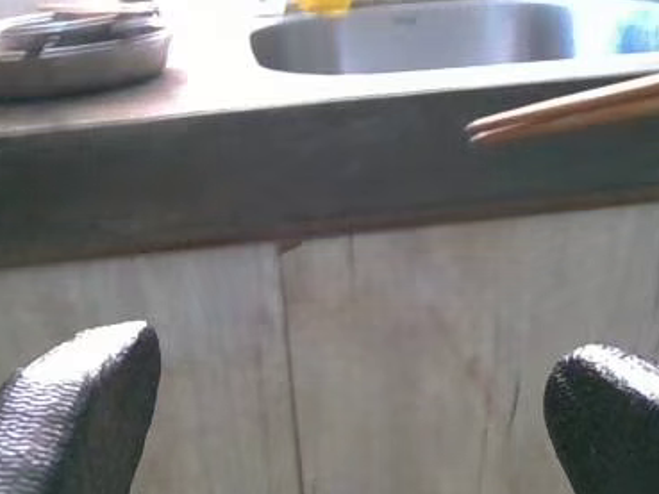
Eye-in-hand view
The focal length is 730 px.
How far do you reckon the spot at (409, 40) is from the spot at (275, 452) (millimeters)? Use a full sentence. The straight-line distance between the spot at (409, 40) and the spot at (275, 452) is 567mm.
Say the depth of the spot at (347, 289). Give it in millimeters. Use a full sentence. The distance from the camera to the spot at (347, 289) is 491mm.
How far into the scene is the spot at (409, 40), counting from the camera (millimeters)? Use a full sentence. In camera coordinates, the spot at (409, 40) has a depth of 909mm.
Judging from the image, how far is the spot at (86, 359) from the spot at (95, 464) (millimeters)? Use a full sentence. Measured in 3D, the distance from the spot at (86, 359) to the spot at (95, 464) is 14mm.
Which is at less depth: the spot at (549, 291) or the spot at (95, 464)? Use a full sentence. Of the spot at (549, 291) and the spot at (95, 464), the shallower in depth is the spot at (95, 464).
